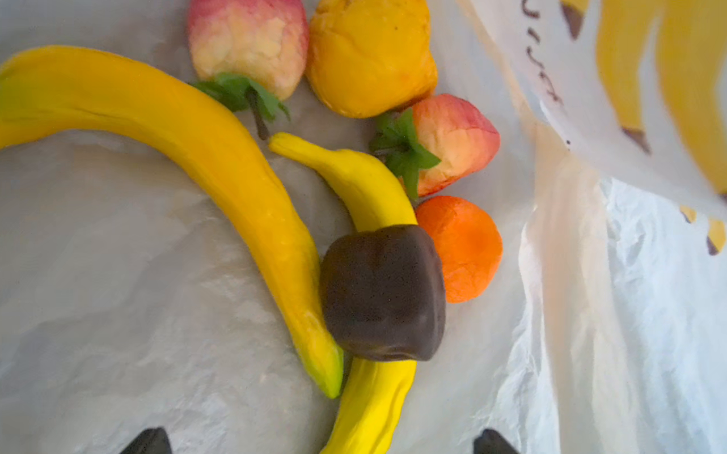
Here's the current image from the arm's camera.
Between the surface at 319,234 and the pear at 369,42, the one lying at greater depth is the surface at 319,234.
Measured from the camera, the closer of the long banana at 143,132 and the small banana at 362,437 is the long banana.
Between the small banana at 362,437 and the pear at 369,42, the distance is 6.7 inches.
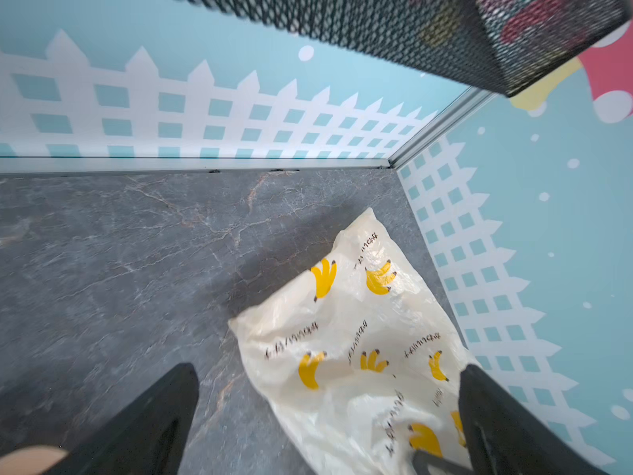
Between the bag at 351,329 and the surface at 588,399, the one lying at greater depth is the surface at 588,399.
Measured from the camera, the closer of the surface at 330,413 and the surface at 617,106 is the surface at 330,413.
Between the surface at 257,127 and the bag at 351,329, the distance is 13.0 inches.
